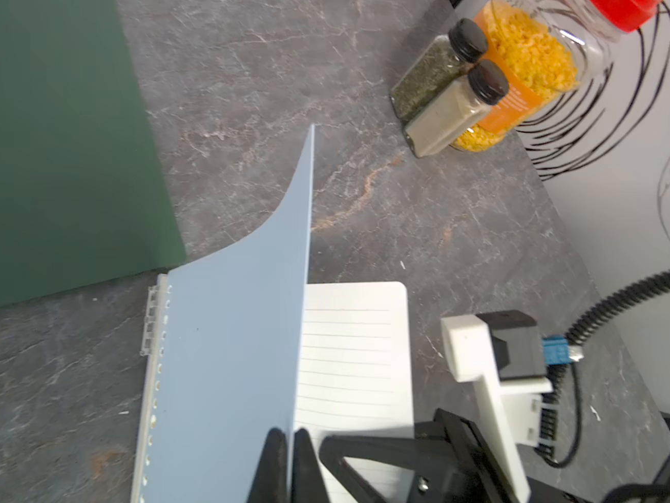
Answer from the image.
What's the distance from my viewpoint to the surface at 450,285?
around 39.9 cm
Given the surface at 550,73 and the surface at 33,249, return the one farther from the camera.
the surface at 550,73
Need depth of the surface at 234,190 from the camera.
around 29.4 cm
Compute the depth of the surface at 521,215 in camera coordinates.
around 51.6 cm
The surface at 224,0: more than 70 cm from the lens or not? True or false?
false
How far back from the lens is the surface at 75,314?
around 20.6 cm
